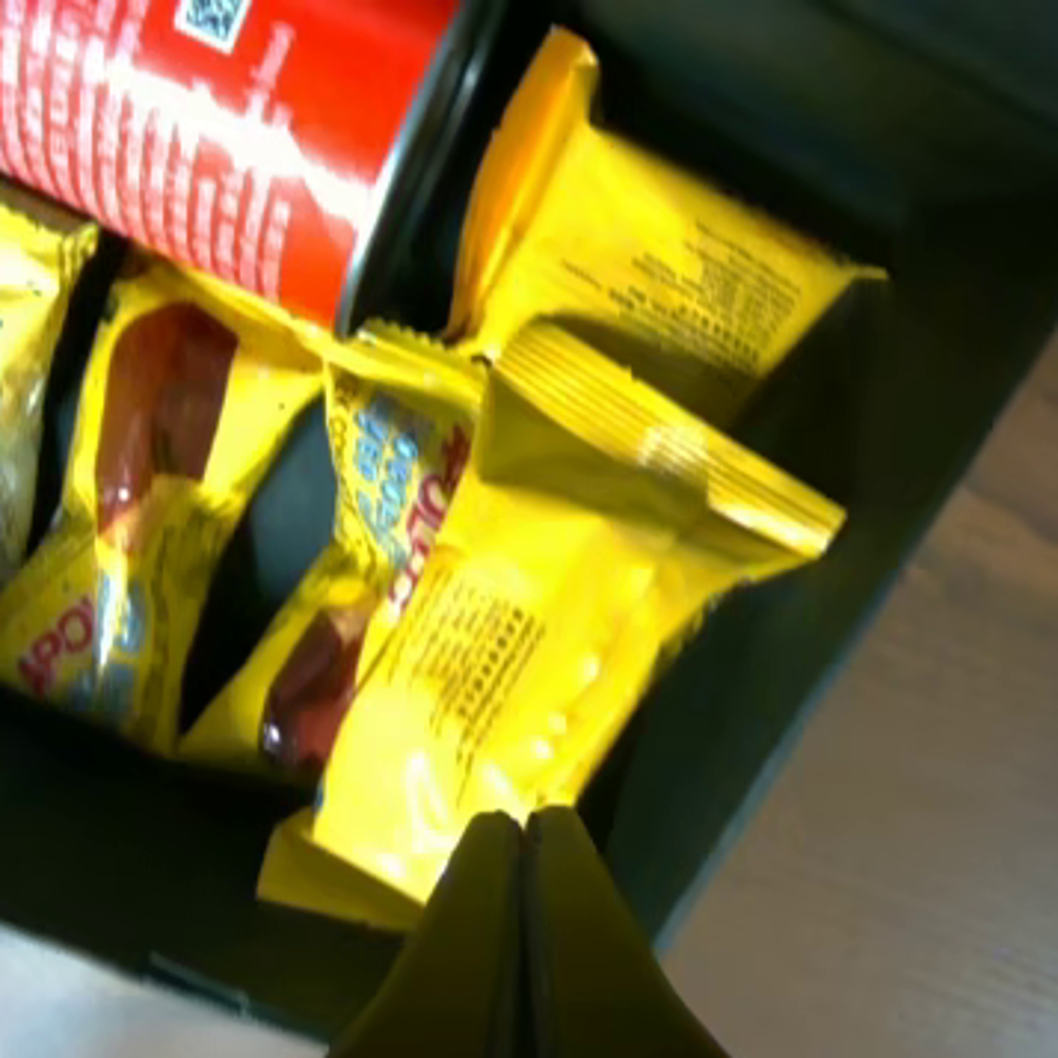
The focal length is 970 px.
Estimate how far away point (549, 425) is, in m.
0.167
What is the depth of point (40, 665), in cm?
20.3
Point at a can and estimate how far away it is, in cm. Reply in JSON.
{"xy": [238, 122], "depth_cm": 12.9}
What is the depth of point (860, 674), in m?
0.230
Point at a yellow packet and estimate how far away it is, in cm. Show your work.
Location: (609, 247)
Opposite edges: (484, 163), (763, 379)
Size in pixels = sqrt((763 - 484)^2 + (379 - 163)^2) = 353 px
Real size: about 6.5 cm
Depth = focal length * real size / size in pixels = 970 * 6.5 / 353 = 17.9 cm
